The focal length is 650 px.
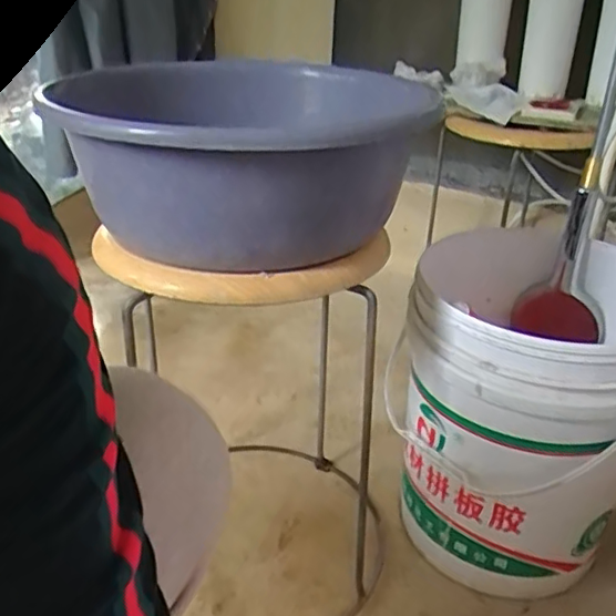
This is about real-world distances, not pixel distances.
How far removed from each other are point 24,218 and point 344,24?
1447 mm

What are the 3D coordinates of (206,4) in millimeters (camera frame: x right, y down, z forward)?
(-245, -732, 1572)

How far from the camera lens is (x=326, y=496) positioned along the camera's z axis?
91.8 cm

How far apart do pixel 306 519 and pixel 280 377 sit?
13.80 inches

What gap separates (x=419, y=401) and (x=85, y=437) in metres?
0.531

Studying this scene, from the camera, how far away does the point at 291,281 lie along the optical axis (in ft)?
1.793

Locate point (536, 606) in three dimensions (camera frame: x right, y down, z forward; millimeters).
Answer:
(268, 350, 762)

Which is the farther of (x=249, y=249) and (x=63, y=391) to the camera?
(x=249, y=249)

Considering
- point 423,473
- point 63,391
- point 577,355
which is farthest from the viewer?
point 423,473

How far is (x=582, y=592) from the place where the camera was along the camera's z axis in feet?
2.482

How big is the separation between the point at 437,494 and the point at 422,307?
0.234 m

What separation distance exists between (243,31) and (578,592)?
1.517 metres

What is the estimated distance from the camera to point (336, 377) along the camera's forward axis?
3.734 feet

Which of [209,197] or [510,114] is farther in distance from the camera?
[510,114]

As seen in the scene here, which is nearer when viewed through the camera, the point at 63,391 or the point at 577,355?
the point at 63,391

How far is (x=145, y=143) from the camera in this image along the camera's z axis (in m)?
0.470

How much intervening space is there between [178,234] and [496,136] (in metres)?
0.695

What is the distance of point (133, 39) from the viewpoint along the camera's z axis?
4.839 feet

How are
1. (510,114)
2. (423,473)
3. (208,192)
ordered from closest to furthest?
1. (208,192)
2. (423,473)
3. (510,114)

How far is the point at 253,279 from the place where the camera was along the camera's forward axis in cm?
53.9

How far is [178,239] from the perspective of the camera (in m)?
0.524

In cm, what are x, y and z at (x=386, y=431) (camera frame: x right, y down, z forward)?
(11.7, 18.5, 97.3)

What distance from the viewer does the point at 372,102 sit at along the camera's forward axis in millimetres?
646
